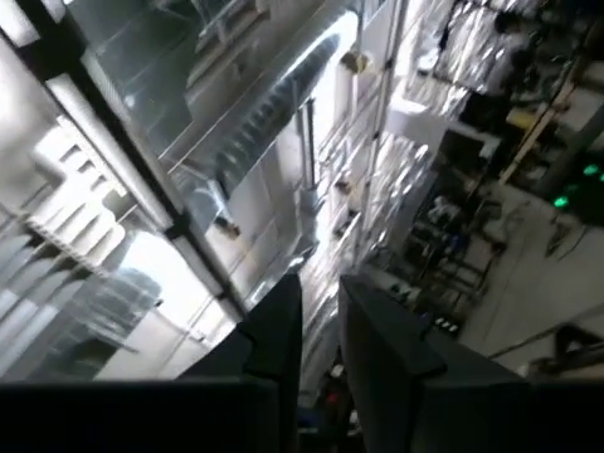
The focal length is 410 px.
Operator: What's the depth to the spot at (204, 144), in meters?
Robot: The spot at (204, 144) sits 2.55 m from the camera.
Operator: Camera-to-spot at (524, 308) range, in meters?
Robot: The camera sees the spot at (524, 308) at a depth of 4.13 m.
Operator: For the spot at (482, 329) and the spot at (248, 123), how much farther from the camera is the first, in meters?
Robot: Subtracting the depth of the spot at (248, 123) from that of the spot at (482, 329) gives 2.39 m.
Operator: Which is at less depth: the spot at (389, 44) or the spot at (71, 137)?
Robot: Of the spot at (389, 44) and the spot at (71, 137), nearest the camera position is the spot at (71, 137).
